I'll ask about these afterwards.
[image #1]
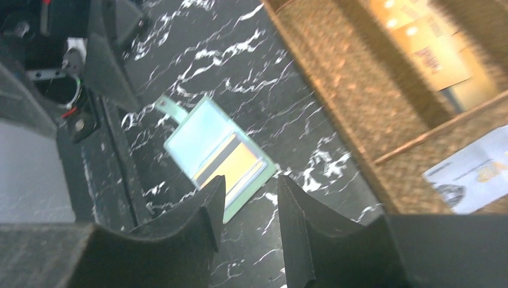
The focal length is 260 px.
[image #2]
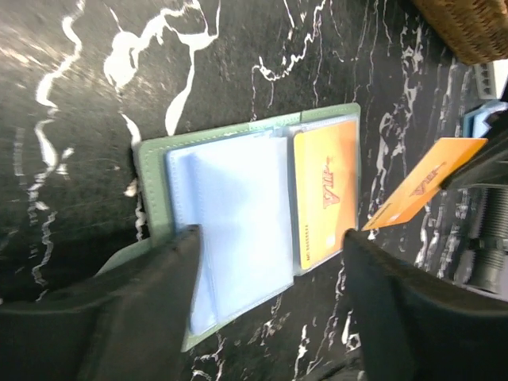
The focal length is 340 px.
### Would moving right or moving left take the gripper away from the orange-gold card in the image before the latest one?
left

